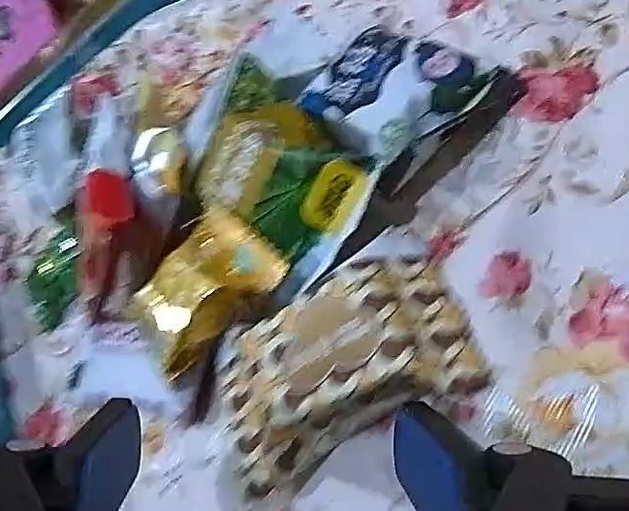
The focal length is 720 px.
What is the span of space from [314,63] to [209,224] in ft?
0.19

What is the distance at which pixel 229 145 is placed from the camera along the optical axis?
0.20 m

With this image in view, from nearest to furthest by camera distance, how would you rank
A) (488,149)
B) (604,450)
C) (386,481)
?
(604,450) < (386,481) < (488,149)

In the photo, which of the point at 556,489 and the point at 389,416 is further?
the point at 389,416

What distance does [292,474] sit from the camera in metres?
0.18

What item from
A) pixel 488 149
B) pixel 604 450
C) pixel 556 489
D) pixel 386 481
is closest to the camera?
pixel 556 489

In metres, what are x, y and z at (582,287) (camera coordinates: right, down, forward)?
(0.063, 0.008, 0.160)

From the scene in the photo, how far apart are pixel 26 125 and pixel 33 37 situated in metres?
0.09

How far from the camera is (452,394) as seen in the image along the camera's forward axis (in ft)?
0.53

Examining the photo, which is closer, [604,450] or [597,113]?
[604,450]

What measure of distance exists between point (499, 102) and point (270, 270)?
7.8 cm

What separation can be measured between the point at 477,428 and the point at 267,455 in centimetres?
5.2

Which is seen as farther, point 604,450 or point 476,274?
point 476,274

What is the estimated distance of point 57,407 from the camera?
0.25 meters

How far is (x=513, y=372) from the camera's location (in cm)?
15.9

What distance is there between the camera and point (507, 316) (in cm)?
16.7

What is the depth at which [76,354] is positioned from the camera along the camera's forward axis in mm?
261

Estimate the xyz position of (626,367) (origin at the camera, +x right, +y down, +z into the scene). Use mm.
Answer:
(68, 24, 145)

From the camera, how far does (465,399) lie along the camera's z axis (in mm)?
162

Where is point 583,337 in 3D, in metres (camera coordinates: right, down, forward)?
(0.061, 0.019, 0.154)

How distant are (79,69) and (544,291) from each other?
0.879 feet

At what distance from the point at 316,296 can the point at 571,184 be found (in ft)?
0.23

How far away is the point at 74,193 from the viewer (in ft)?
0.96
